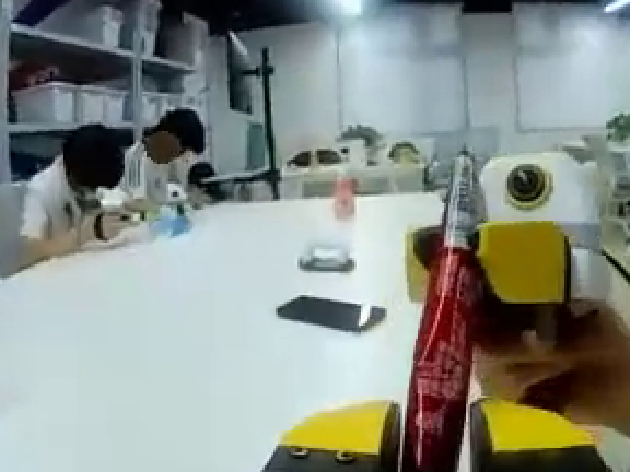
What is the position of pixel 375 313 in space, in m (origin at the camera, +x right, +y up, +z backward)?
(0.089, -0.120, -0.704)

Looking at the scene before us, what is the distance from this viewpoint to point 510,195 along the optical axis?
0.24 meters

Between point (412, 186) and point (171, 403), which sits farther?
point (412, 186)

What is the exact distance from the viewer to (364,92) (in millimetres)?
4928

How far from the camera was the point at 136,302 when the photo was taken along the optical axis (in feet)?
2.84

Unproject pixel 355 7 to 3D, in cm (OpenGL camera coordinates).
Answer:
(34.6, 256.5, -478.5)

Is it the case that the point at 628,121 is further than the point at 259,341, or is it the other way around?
the point at 628,121

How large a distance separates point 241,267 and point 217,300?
8.29 inches

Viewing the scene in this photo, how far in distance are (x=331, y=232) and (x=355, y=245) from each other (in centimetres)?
19.8

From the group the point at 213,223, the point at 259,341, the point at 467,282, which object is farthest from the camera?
the point at 213,223

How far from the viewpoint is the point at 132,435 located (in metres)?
0.43

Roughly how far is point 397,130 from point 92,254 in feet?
13.42

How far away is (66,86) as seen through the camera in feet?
8.63

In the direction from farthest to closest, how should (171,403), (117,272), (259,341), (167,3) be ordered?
1. (167,3)
2. (117,272)
3. (259,341)
4. (171,403)

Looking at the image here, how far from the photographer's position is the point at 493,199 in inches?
9.48

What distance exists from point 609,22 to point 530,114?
58.04 inches

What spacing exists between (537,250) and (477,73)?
16.441 feet

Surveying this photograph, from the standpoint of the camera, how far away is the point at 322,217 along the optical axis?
1.59m

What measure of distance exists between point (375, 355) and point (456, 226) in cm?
46.7

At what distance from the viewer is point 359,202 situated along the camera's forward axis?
184.1 centimetres

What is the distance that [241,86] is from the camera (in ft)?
6.93

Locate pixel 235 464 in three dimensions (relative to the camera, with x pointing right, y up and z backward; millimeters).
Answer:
(-86, -208, -388)
